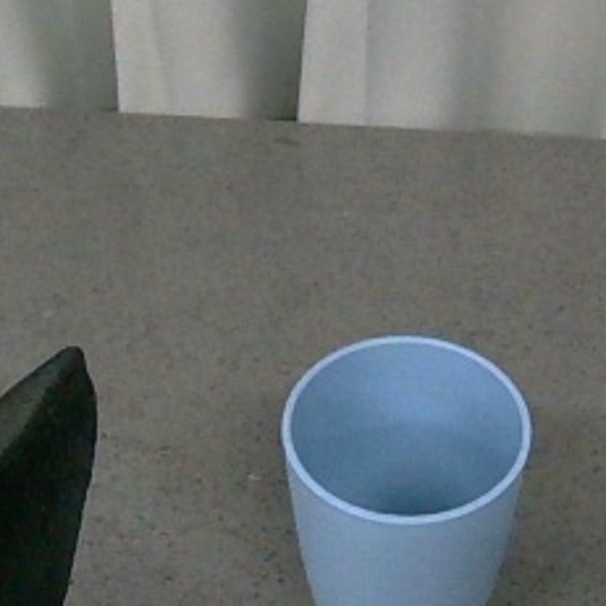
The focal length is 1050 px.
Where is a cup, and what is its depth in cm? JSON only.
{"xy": [407, 436], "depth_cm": 38.7}
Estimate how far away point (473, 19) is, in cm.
68.2
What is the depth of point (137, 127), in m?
0.711
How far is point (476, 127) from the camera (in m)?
0.731
